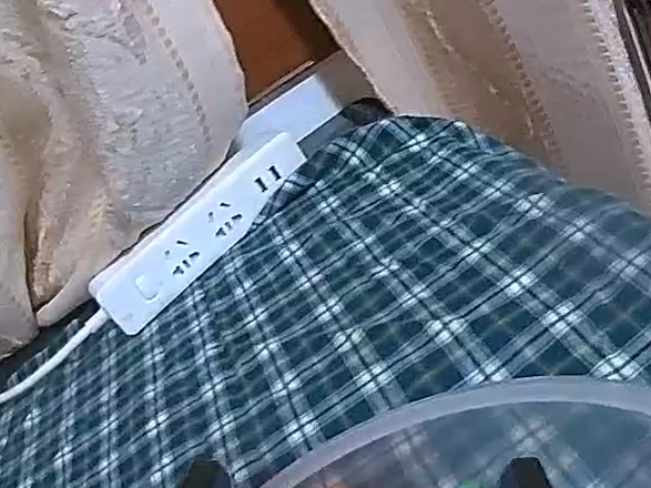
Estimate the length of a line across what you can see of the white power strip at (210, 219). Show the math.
True span ≈ 18.7 cm
Opposite edges: (107, 313), (295, 142)
Span in the image = √((295 − 107)² + (313 − 142)²) = 254 px
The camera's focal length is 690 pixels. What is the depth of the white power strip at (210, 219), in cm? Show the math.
Depth = focal length × true span / span in the image = 690 × 18.7 / 254 = 50.8 cm
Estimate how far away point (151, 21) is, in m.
0.399
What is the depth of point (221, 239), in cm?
49.0
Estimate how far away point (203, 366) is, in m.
0.387
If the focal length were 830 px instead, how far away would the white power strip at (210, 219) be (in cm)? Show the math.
Depth = focal length × true span / span in the image = 830 × 18.7 / 254 = 61.1 cm
